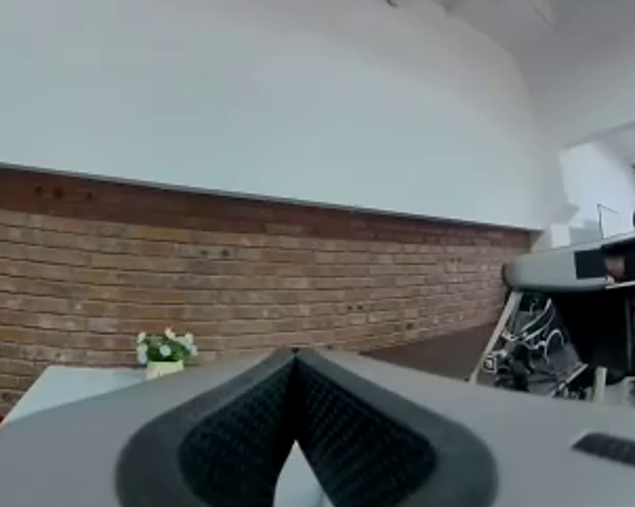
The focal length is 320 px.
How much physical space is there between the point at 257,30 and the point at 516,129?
216.4cm

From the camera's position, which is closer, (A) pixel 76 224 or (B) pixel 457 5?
(A) pixel 76 224

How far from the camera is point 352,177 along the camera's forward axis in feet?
4.462

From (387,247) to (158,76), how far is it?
1302mm

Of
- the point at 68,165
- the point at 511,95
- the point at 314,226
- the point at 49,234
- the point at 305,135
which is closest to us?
the point at 68,165

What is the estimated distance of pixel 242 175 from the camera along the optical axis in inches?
43.71

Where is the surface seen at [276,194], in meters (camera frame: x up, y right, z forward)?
(0.222, -0.155, 1.177)

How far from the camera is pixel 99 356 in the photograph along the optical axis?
974mm

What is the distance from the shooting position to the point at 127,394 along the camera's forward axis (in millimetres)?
76

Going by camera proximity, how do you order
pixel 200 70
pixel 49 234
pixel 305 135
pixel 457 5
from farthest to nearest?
1. pixel 457 5
2. pixel 305 135
3. pixel 200 70
4. pixel 49 234

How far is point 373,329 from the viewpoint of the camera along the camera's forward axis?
156.1 cm

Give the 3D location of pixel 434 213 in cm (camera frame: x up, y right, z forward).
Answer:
(19.8, 61.4, 162.2)

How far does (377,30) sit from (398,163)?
79.9 cm

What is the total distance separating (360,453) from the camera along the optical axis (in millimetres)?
84

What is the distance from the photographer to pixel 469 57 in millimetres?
1982

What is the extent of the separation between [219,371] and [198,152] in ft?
3.548

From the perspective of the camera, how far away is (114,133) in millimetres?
878

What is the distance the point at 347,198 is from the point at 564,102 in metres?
2.529

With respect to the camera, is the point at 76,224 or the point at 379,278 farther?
the point at 379,278

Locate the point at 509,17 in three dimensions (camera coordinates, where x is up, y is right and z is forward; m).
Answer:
(1.889, 1.685, 2.017)

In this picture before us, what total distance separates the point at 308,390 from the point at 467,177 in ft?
6.518

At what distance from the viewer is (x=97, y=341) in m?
0.972

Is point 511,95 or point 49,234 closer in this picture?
point 49,234
